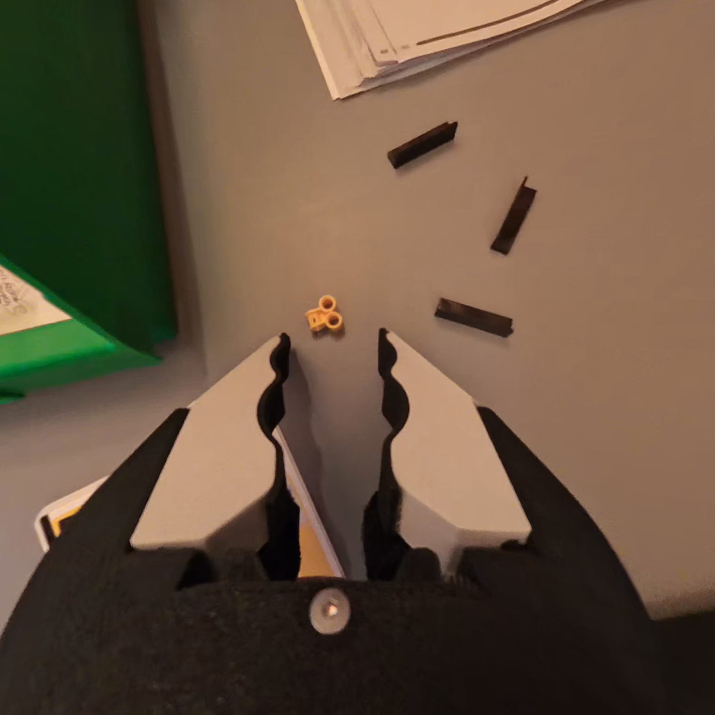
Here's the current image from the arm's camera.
3D dist the grey table at (x=597, y=357) to the instruction booklet at (x=485, y=11): 17.7 centimeters.
direct distance the spot at pixel (x=534, y=415)–the green bin at (x=44, y=168): 18.4 centimeters.
the instruction booklet at (x=485, y=11) to the grey table at (x=597, y=357) depth separation: 2.9 centimeters.
depth to the green bin at (x=44, y=168): 9.1 centimeters.
the spot at pixel (x=148, y=462) depth (from camera): 7.4 centimeters.
Distance (the spot at pixel (x=163, y=317), the spot at pixel (x=32, y=190)): 6.9 centimeters.
more remote of the spot at pixel (x=32, y=190) and the spot at pixel (x=221, y=352): The spot at pixel (x=221, y=352).
the spot at pixel (x=534, y=415) or the spot at pixel (x=462, y=162) farther away: The spot at pixel (x=462, y=162).
